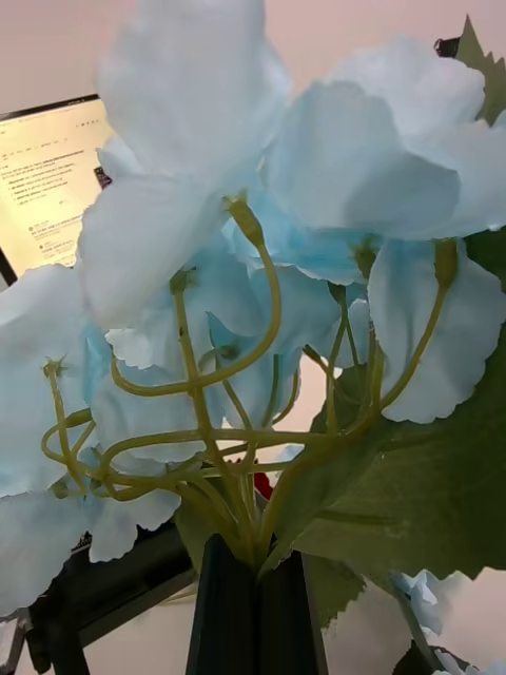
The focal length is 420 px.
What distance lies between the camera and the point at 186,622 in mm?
382

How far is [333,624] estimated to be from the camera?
34.1 centimetres

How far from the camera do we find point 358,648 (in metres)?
0.321

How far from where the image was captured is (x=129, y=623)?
0.398 meters

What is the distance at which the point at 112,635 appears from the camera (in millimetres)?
393

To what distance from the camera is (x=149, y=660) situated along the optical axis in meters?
0.363

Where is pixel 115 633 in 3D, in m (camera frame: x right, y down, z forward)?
(-0.127, 0.284, 0.394)

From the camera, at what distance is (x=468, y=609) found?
320 mm

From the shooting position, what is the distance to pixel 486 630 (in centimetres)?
30.5

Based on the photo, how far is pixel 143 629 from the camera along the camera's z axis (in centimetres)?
38.9
